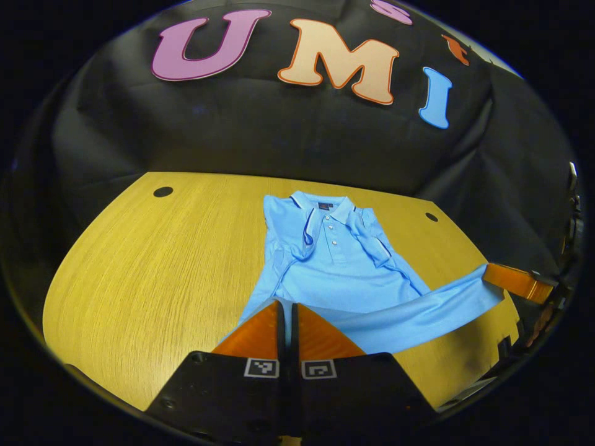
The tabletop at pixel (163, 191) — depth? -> 0.41 metres
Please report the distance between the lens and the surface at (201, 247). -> 0.30 metres
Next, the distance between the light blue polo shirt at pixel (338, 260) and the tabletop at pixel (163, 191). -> 0.44 metres
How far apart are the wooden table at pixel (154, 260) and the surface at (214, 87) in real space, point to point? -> 0.45 metres
